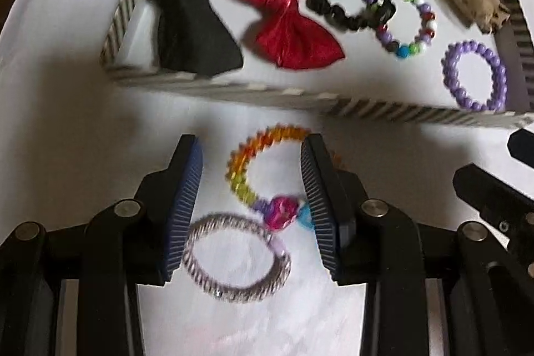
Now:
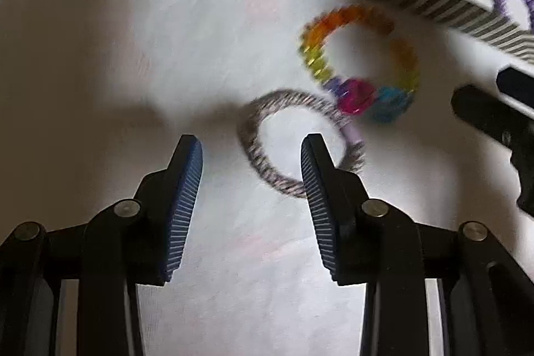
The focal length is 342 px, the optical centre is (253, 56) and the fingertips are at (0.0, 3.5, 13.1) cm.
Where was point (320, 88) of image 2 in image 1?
[247, 209]
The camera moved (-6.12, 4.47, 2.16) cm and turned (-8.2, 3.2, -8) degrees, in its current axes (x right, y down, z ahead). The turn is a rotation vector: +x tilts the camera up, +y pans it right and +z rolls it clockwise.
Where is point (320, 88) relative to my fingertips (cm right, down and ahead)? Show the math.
Match in image 1: (247, 209)
Lens distortion: noticeable, but triangulation still works here
Without the rotation = (247, 209) rotated by (8.2, -3.2, 8) degrees = (212, 151)
Parallax in x = 212 - 320 = -108 px
Pixels from centre = 212 - 253 = -41 px
Depth = (focal length · move right - pixels from centre · move ahead) / parallax = (342 · (-6.12) - (-41) · 2.16) / (-108) = (-2093.04 - (-88.56)) / (-108) = -2004.48 / (-108) = 18.6 cm
Right of the camera = (x - centre x) · depth / focal length = (320 - 253) · 18.6 / 342 = 3.6 cm
Down from the camera = (y - centre y) · depth / focal length = (88 - 56) · 18.6 / 342 = 1.7 cm
Offset = (right, down, depth) - fingertips = (3.6, 1.7, 18.6) - (0.0, 3.5, 13.1) = (3.6, -1.8, 5.5) cm
Would closing now pinch that exact spot? no
